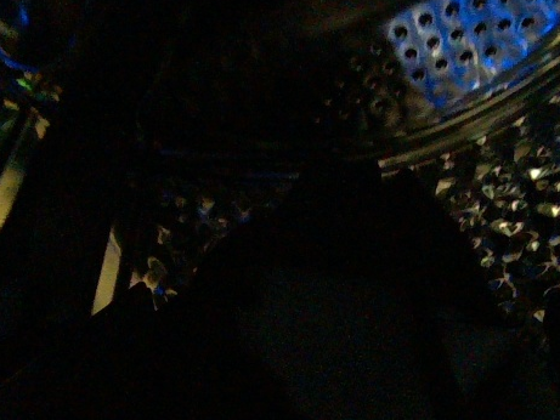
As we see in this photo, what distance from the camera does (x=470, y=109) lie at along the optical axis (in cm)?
39.4

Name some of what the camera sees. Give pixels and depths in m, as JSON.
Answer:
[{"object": "perforated steel drum wall", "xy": [493, 27], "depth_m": 0.369}]

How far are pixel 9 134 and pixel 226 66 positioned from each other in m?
0.163

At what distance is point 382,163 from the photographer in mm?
409

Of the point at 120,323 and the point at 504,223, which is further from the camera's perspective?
the point at 504,223

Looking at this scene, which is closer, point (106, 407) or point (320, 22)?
point (106, 407)

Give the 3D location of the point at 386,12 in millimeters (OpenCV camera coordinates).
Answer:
(82, -151, 367)

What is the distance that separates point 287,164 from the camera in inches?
16.23

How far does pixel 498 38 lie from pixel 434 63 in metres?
0.052

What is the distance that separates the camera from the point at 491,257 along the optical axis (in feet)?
1.066

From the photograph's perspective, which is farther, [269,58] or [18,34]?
[269,58]

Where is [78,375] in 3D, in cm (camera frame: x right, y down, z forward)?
(-3.0, 2.5, 7.4)

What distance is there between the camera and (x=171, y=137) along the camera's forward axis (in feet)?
1.332

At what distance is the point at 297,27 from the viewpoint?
369mm

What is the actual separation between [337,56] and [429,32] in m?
0.074

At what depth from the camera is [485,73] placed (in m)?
0.385

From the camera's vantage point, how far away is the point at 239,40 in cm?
37.1
